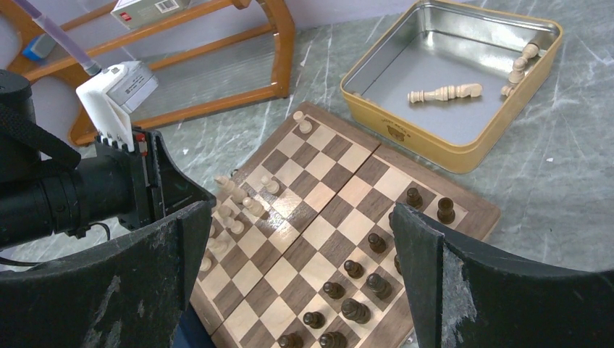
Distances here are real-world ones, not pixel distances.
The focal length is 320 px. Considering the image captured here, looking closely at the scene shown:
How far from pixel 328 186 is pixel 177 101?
411mm

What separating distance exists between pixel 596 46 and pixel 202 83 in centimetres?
60.3

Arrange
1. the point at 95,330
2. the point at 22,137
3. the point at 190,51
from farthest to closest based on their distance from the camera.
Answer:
the point at 190,51, the point at 22,137, the point at 95,330

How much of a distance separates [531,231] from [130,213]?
14.70 inches

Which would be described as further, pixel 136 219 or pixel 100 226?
pixel 100 226

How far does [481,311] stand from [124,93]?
281 millimetres

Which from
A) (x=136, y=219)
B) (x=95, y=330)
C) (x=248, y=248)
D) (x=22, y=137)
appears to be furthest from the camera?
(x=248, y=248)

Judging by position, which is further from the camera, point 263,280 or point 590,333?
point 263,280

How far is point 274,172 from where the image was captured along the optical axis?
1.352 ft

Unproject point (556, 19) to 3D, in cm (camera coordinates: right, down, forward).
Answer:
(31.1, -19.5, 39.6)

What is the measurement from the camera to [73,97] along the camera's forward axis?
26.88 inches

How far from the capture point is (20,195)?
219 mm

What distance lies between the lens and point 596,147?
0.309 meters

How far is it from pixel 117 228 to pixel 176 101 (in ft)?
0.860

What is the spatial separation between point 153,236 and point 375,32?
1.638 ft

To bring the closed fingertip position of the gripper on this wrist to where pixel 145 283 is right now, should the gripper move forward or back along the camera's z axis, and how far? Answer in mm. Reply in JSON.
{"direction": "back", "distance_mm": 56}

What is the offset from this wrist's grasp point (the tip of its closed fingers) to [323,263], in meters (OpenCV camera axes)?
(0.017, 0.076, 0.180)

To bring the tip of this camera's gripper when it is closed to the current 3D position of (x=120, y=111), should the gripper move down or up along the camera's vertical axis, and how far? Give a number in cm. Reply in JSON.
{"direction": "up", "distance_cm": 6.8}

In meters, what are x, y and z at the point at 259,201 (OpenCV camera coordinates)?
(-0.066, 0.037, 0.392)

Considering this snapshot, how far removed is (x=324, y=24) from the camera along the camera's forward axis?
568 mm

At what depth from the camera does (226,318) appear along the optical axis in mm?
339

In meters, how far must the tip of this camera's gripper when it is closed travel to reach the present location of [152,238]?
0.066

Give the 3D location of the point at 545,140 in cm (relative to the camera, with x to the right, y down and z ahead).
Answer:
(24.7, -3.4, 33.0)

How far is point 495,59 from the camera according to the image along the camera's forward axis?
397 millimetres

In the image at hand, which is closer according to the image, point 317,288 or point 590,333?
point 590,333

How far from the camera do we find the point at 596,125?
319 millimetres

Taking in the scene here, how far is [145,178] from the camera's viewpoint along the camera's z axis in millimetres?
278
